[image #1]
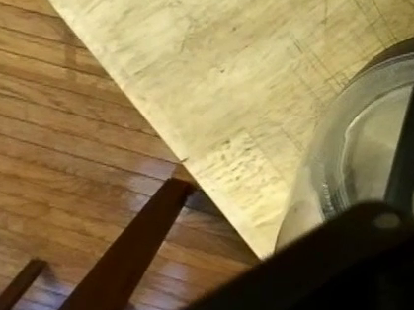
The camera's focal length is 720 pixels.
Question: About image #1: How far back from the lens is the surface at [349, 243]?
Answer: About 11.3 cm.

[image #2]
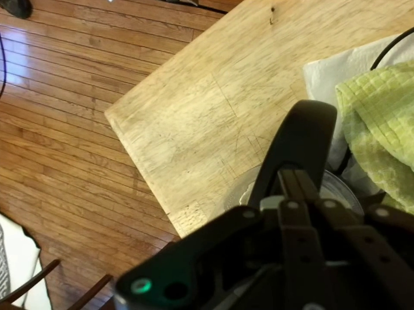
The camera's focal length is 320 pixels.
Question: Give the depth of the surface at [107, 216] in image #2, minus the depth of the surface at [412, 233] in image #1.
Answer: 166.3 cm.

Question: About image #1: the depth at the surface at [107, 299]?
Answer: About 138.1 cm.

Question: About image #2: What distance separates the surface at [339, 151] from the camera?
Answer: About 33.4 cm.

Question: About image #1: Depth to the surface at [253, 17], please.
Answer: About 42.1 cm.

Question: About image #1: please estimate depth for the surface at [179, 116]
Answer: About 47.8 cm.

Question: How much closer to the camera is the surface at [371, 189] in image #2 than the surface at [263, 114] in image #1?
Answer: 14.0 cm.

